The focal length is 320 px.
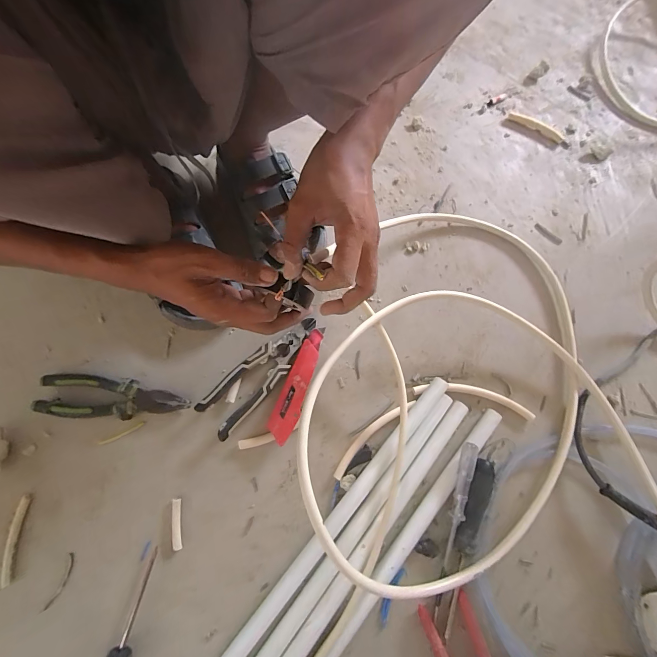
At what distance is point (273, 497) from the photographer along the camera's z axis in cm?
39.1

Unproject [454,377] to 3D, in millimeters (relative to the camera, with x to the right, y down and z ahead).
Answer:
(172, 68, 435)

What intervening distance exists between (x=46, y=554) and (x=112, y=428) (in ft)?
0.490

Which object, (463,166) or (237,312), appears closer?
(237,312)

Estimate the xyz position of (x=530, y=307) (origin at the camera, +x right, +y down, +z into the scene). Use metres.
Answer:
(0.293, -0.030, 0.462)

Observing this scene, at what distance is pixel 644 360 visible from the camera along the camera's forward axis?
0.441 metres

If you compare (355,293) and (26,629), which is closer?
(355,293)

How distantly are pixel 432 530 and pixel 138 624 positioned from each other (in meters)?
0.344

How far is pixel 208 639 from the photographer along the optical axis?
0.351 m

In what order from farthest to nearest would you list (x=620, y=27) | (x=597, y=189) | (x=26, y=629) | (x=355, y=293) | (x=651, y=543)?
(x=620, y=27)
(x=597, y=189)
(x=651, y=543)
(x=26, y=629)
(x=355, y=293)

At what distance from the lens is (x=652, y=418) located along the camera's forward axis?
0.420 meters

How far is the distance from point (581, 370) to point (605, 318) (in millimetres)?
103

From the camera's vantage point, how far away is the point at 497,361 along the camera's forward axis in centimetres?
44.2

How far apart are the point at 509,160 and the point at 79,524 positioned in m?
0.810

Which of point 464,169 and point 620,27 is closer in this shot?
point 464,169

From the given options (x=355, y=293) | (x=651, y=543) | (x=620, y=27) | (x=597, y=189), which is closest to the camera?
(x=355, y=293)

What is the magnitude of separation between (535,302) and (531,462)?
0.222 m

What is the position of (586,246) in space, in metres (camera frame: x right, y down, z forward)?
(0.401, -0.127, 0.492)

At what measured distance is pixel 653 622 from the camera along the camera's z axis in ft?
1.155

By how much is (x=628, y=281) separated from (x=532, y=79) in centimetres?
40.6

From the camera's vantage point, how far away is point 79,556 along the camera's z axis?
370 millimetres

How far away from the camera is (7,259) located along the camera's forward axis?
0.281 meters

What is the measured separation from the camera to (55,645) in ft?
1.088
